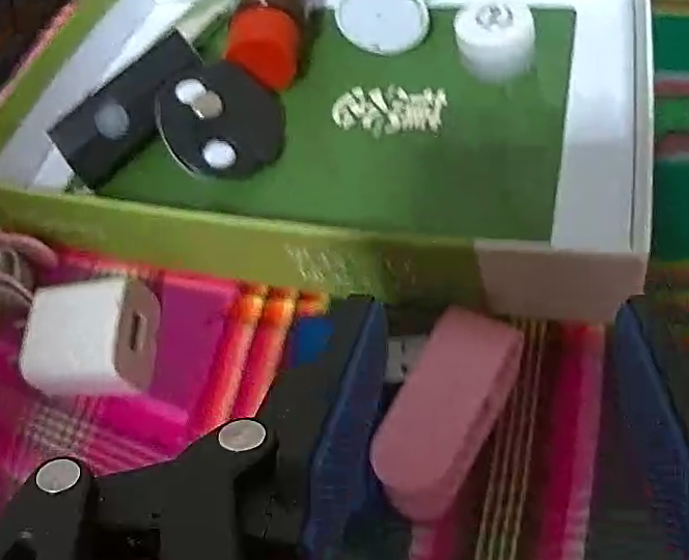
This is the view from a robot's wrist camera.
the surface at column 137, row 100 depth (from camera): 22 centimeters.
lens-to-surface at column 369, row 32 distance: 22 centimeters.
the surface at column 72, row 207 distance from lens: 19 centimeters.
